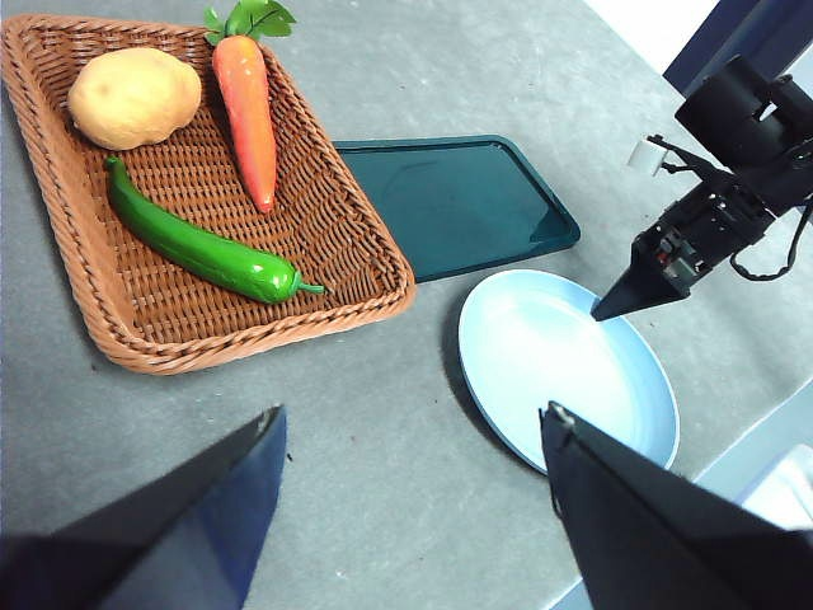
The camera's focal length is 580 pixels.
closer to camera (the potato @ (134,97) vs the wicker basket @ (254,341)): the wicker basket
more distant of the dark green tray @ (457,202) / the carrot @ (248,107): the dark green tray
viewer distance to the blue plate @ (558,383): 47.3 centimeters
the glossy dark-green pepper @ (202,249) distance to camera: 36.0 centimeters
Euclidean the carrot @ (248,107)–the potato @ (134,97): 7.9 centimeters
